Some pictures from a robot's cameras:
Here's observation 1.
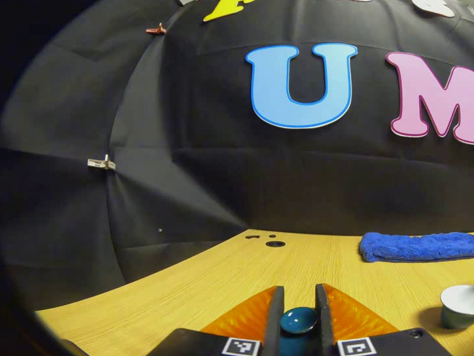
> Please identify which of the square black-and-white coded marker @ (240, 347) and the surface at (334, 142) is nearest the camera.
the square black-and-white coded marker @ (240, 347)
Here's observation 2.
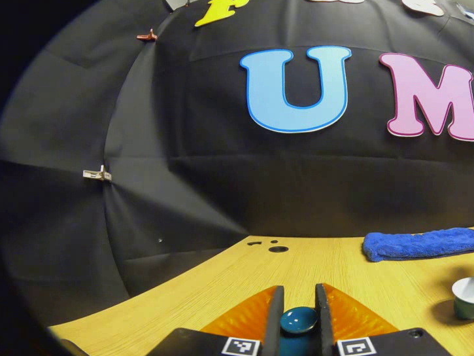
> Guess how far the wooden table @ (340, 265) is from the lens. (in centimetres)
37.6 cm
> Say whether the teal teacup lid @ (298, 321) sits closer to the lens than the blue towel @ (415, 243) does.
yep
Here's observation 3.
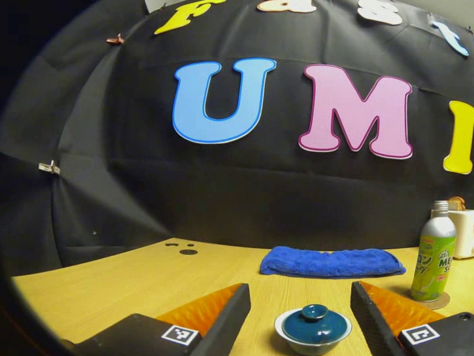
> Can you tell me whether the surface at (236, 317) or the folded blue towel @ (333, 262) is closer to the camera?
the surface at (236, 317)
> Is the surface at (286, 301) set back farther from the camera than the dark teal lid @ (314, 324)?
yep
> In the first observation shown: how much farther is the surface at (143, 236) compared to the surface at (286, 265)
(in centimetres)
22.6 cm
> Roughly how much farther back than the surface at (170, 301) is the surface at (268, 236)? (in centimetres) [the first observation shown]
39.4 cm
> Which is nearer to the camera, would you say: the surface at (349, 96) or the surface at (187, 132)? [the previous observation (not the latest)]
the surface at (349, 96)
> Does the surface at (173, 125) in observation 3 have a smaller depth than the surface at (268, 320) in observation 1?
nope
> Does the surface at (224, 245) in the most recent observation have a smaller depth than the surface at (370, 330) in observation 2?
nope
